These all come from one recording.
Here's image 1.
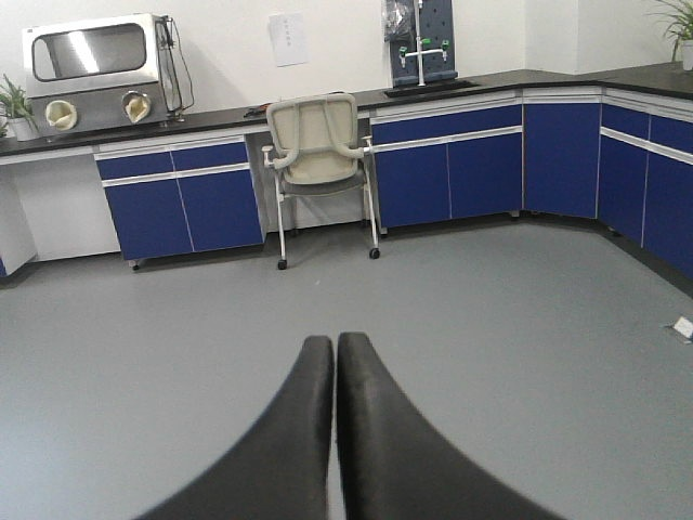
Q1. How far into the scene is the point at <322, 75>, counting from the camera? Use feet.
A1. Close to 10.9 feet.

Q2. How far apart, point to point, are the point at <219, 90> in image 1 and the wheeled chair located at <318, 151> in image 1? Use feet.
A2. It comes to 3.5 feet.

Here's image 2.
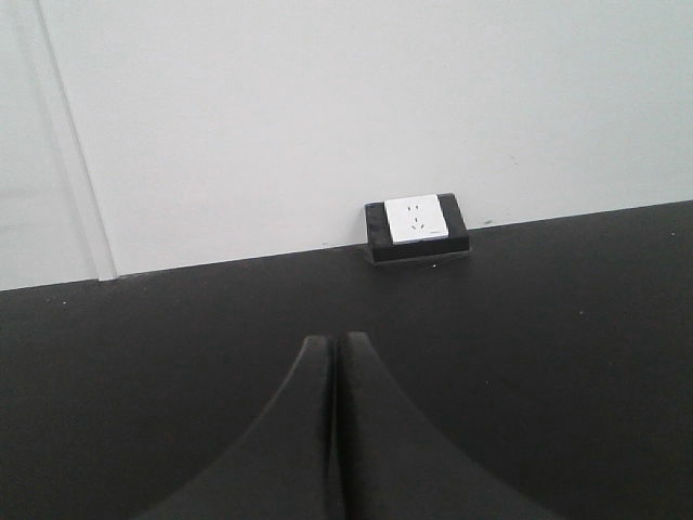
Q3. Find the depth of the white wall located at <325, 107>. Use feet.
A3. The white wall located at <325, 107> sits about 2.7 feet away.

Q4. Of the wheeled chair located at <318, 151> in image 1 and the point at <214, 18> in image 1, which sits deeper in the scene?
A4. That's the point at <214, 18> in image 1.

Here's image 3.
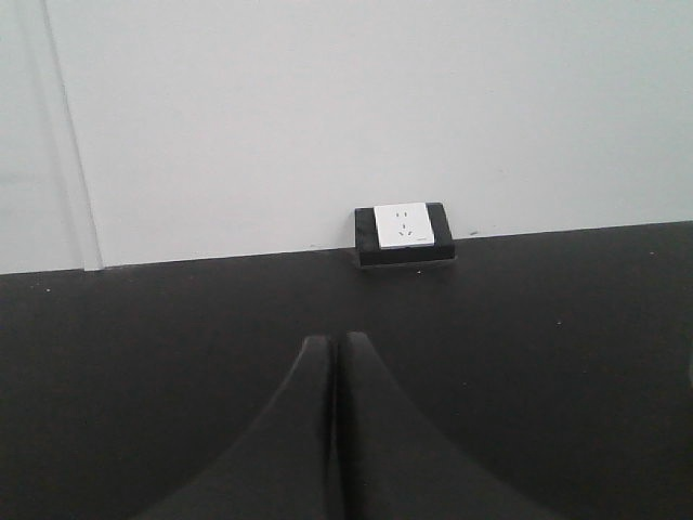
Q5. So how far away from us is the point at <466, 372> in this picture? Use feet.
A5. 1.7 feet from the camera.

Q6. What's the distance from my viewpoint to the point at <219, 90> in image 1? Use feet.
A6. 10.9 feet.

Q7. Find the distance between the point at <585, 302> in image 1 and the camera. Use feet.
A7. I'd say 6.8 feet.

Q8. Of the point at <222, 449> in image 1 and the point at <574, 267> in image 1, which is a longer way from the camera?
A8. The more distant is the point at <574, 267> in image 1.

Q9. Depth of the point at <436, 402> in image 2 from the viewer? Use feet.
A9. 1.6 feet, roughly.

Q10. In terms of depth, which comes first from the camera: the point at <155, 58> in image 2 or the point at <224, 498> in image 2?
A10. I'd say the point at <224, 498> in image 2.

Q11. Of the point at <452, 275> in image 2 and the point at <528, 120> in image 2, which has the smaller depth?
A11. The point at <452, 275> in image 2 is closer.

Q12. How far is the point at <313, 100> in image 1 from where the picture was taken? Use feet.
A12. Looks like 8.1 feet.

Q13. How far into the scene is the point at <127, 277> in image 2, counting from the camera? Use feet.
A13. That's 2.8 feet.

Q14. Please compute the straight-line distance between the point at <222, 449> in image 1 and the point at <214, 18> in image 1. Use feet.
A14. About 8.3 feet apart.

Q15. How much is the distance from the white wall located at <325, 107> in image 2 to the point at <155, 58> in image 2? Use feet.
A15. Best guess: 0.8 feet.

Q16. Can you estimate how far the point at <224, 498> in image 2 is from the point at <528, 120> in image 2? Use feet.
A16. Roughly 2.8 feet.

